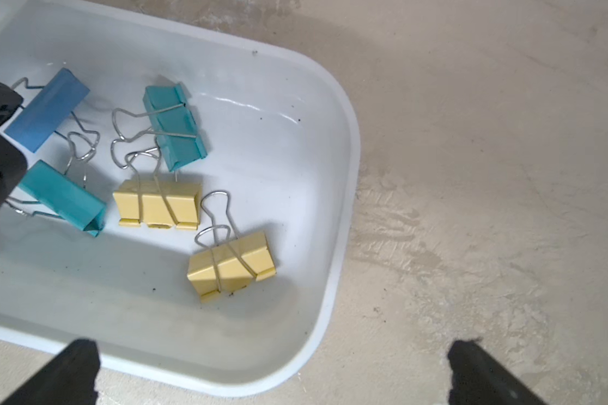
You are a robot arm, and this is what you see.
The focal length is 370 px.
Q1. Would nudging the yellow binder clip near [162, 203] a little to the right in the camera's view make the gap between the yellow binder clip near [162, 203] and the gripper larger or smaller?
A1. smaller

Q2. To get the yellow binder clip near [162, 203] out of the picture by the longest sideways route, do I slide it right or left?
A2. right

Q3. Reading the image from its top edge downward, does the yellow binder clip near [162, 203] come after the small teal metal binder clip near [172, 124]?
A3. yes

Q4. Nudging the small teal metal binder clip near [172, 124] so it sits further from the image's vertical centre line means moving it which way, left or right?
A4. left

